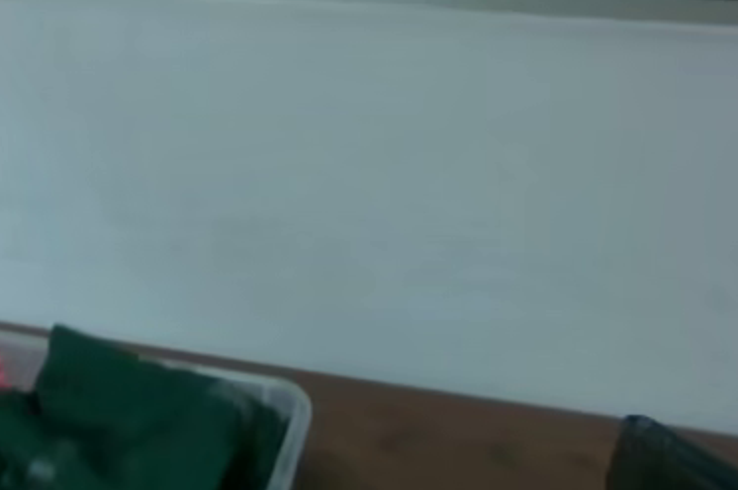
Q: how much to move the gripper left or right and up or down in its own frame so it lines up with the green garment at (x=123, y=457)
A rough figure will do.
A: Left by 9 cm / down by 18 cm.
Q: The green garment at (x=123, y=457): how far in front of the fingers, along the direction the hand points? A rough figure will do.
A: 18 cm.
